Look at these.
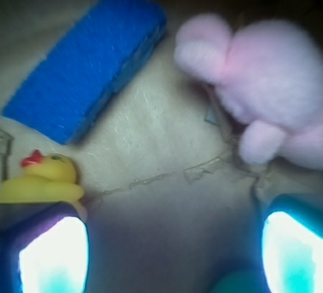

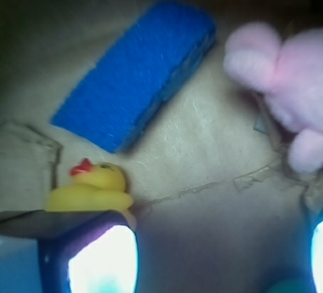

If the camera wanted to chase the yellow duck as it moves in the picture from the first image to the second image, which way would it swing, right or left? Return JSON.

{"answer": "right"}

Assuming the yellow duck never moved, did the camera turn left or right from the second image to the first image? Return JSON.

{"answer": "right"}

